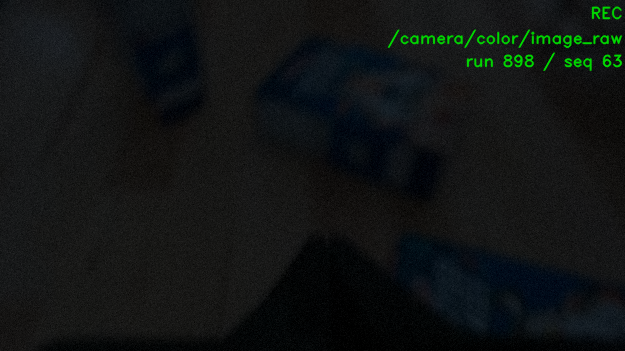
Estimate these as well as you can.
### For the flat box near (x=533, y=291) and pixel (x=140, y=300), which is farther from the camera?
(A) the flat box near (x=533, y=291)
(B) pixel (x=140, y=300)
(B) pixel (x=140, y=300)

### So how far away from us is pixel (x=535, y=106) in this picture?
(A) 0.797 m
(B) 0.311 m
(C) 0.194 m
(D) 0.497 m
(B) 0.311 m

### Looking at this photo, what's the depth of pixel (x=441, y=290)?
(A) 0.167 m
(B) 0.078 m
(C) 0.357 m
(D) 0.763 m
(A) 0.167 m

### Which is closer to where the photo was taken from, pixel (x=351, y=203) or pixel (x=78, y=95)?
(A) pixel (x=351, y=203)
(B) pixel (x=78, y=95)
(A) pixel (x=351, y=203)

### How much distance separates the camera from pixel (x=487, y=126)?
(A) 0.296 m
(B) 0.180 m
(A) 0.296 m

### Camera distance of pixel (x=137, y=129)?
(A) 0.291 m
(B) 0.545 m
(A) 0.291 m

